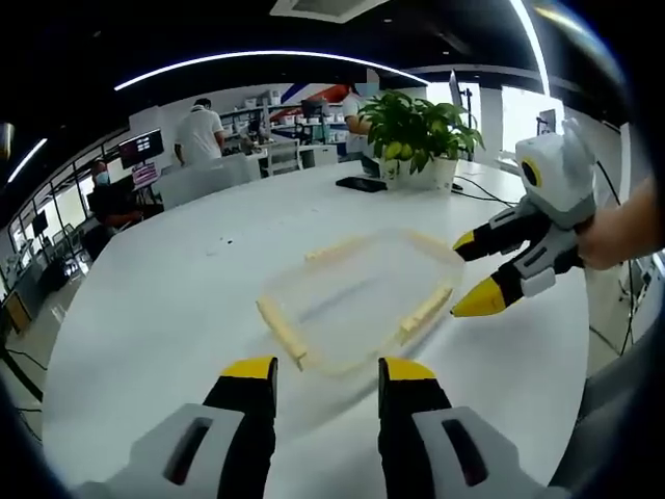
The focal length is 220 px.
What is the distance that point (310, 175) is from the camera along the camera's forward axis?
89.9 cm

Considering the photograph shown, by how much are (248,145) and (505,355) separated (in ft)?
15.24

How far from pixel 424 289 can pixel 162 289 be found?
39.7 cm

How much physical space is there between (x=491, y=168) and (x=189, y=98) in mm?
5980

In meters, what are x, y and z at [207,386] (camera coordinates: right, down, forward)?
(-0.113, 0.120, 0.157)

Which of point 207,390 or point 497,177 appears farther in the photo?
point 497,177

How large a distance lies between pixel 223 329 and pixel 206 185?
85.5cm

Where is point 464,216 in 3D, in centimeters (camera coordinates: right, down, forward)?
(32.0, -9.7, 43.9)

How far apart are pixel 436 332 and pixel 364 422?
0.385 ft

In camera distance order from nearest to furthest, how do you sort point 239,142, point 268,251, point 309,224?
point 268,251
point 309,224
point 239,142

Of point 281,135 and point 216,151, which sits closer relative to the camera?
point 216,151

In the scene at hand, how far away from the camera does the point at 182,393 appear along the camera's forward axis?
0.476 ft

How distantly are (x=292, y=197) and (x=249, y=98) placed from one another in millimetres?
5660

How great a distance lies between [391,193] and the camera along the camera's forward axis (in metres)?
0.59

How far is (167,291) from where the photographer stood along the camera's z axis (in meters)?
0.28

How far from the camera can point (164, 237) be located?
0.48 metres

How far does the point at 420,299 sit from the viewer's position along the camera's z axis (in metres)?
0.24

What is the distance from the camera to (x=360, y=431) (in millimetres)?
125

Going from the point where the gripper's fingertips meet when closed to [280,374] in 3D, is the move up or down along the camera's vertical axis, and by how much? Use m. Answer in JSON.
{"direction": "down", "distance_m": 0.054}

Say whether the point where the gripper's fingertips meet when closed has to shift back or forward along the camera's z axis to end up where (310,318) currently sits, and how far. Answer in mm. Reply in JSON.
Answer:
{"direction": "forward", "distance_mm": 106}

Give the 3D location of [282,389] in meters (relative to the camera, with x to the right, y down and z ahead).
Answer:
(-0.040, 0.112, 0.161)

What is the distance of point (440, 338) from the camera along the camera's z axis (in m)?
0.19

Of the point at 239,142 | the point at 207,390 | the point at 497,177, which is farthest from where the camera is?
the point at 239,142

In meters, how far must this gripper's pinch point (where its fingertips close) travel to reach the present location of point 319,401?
0.07

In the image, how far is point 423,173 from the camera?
22.91 inches

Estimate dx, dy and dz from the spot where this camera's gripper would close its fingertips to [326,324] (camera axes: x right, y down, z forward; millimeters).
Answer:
(0, 19, 98)

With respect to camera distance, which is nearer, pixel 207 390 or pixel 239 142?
pixel 207 390
